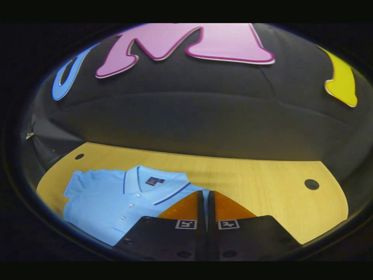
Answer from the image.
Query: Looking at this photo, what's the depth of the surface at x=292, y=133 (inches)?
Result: about 8.7in
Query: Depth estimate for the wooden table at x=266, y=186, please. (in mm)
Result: about 231mm
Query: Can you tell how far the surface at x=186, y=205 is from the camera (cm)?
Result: about 9.8cm
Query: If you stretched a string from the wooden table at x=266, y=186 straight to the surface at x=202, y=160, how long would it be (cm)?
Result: about 21.9cm
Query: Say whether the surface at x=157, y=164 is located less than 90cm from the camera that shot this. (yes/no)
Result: yes
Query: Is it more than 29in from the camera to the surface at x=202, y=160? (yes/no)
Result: no
